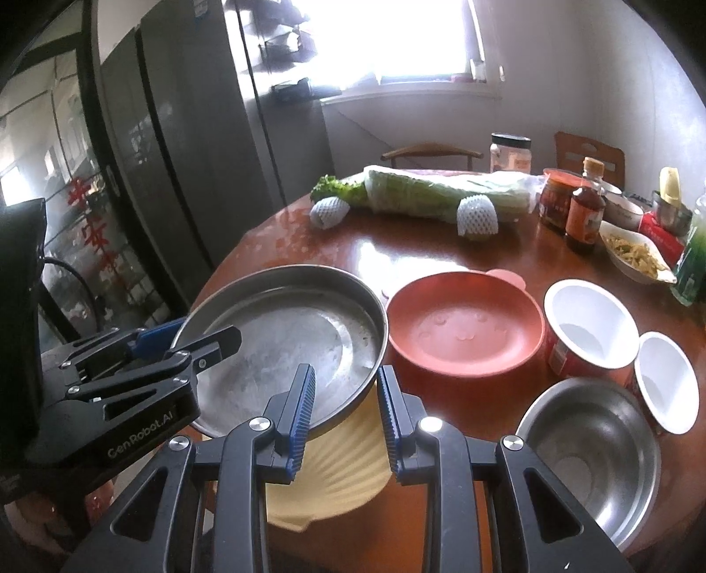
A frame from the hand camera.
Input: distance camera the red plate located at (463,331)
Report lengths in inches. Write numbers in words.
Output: Ten inches.
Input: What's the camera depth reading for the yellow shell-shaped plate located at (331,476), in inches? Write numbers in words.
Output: Six inches.
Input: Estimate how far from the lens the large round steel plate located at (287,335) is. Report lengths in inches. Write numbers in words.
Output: Seven inches.
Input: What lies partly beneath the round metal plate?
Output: A yellow shell-shaped plate lies partly beneath the round metal plate.
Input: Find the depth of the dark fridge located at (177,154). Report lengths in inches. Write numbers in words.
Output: Thirty-three inches.
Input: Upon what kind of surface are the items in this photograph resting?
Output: The items are resting on a glossy reddish-brown table.
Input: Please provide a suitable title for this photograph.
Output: Robotic Gripper Among Assorted Tableware
